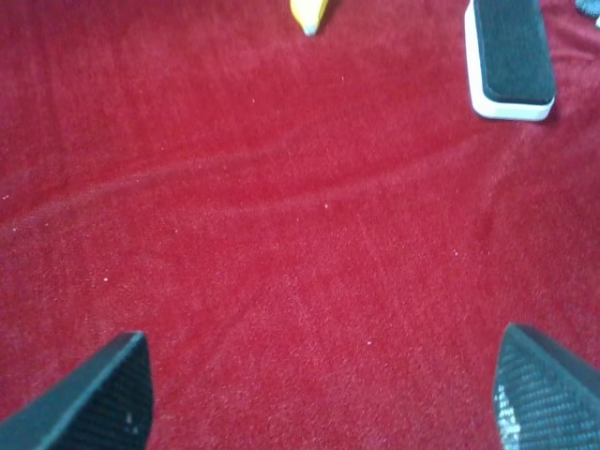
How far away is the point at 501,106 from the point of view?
1.463 ft

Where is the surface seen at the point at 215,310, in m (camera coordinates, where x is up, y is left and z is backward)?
(-0.061, 0.058, -0.391)

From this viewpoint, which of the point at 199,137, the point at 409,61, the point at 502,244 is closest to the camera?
the point at 502,244

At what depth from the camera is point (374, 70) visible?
490 mm

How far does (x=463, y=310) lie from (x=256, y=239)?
0.503 feet

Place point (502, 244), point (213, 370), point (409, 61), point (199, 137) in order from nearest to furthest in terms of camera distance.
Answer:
point (213, 370) → point (502, 244) → point (199, 137) → point (409, 61)

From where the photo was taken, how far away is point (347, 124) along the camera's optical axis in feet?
1.52

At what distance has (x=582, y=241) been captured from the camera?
0.42m

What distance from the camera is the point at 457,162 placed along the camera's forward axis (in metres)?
0.45

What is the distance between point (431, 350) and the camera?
0.38m

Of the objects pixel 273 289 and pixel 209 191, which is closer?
pixel 273 289

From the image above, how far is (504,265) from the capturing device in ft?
1.34

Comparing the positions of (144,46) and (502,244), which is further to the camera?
(144,46)

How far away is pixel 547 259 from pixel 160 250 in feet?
0.91

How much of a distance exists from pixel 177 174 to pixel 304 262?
4.80 inches

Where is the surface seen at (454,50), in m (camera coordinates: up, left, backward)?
(0.149, -0.135, -0.500)

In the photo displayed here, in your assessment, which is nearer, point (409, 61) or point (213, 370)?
point (213, 370)

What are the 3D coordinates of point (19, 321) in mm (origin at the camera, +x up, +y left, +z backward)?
(-67, 188, -387)

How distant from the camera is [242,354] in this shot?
1.238ft

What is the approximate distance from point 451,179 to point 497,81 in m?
0.09

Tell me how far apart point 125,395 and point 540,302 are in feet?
1.16

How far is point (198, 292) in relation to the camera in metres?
0.40

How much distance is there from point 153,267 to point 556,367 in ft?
1.12
